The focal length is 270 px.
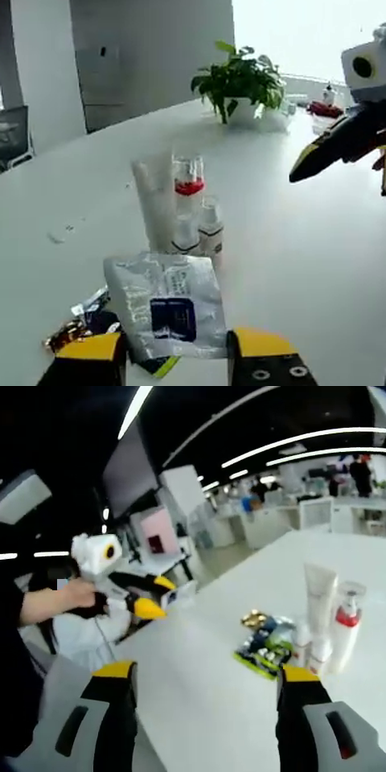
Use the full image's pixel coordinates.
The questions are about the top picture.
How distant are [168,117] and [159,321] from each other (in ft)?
4.20

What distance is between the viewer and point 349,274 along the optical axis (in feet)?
1.20

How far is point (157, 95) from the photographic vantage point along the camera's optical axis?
3.00m

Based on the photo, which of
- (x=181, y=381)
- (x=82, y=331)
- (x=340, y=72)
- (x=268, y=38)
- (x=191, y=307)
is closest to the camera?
(x=191, y=307)

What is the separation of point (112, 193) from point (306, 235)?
448mm

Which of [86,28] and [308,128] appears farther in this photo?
[86,28]

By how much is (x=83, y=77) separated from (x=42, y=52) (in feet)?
3.76

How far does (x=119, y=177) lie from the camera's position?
0.71 meters

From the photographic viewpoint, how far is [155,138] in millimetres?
1015

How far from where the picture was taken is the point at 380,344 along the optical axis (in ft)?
0.81

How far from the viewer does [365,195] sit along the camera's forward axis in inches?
22.69

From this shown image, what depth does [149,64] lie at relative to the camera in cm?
285.4

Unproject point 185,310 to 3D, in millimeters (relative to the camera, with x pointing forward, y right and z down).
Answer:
(115, -3, 53)

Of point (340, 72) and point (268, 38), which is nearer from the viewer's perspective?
point (340, 72)

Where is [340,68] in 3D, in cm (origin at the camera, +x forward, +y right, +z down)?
(194.0, 132.5, -111.7)

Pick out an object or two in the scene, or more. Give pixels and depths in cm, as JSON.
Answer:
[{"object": "potted plant", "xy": [236, 84], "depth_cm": 98.3}, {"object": "large white meeting table", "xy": [15, 274], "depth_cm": 38.8}]

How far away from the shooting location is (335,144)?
0.26m

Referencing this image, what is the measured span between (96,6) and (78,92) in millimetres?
1358
